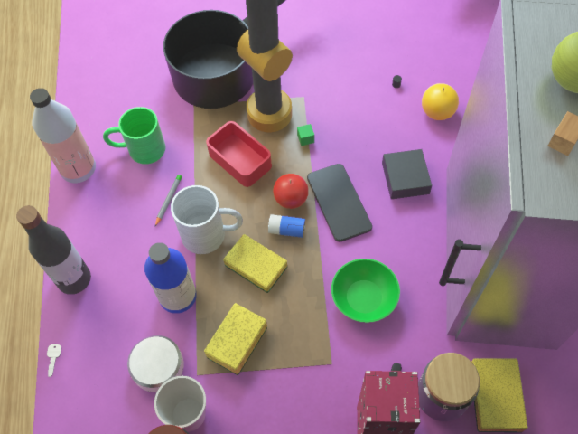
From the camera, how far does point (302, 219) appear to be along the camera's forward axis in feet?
4.063

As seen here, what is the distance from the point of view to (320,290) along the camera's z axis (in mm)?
1205

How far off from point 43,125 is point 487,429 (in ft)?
2.804

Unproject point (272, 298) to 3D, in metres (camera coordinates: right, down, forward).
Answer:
(-0.028, 0.138, 1.200)

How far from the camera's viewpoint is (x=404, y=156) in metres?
1.293

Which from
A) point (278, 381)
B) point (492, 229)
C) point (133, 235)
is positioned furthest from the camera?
point (133, 235)

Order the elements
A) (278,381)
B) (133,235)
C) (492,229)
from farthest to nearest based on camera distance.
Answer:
(133,235), (278,381), (492,229)

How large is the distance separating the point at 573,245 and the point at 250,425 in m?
0.559

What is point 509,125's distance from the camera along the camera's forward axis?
0.841 meters

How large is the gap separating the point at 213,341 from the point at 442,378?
358 millimetres

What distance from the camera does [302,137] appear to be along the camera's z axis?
52.04 inches

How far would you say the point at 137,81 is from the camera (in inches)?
56.34

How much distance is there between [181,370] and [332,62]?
2.249 feet

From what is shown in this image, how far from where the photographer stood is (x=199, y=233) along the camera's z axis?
1.174 metres

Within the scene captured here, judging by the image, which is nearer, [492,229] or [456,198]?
[492,229]

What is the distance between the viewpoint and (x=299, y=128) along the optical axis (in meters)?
1.331

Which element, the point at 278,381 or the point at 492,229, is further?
the point at 278,381

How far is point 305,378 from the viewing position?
1.137 m

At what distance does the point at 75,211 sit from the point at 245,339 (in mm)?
412

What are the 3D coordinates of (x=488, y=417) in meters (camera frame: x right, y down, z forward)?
(0.301, 0.302, 1.074)

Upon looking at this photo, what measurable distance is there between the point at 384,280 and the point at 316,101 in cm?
40.2

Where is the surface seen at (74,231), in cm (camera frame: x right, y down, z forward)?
(-38.4, 2.5, 127.4)
